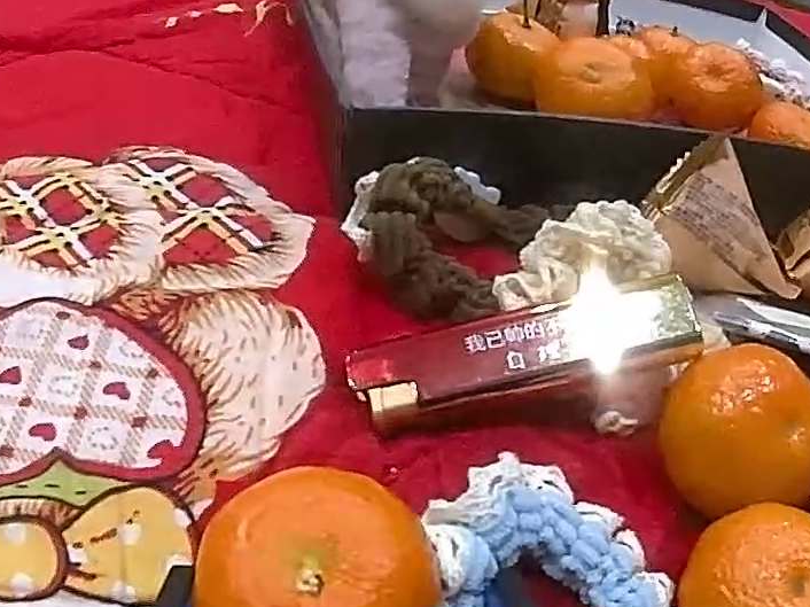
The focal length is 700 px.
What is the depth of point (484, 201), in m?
0.186
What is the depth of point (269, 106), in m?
0.244
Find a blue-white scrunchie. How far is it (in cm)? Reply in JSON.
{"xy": [513, 512], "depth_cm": 12.1}
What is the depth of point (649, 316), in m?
0.143
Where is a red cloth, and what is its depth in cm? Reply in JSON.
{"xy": [80, 51], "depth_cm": 28.1}
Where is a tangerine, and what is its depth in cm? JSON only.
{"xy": [316, 578], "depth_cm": 10.0}
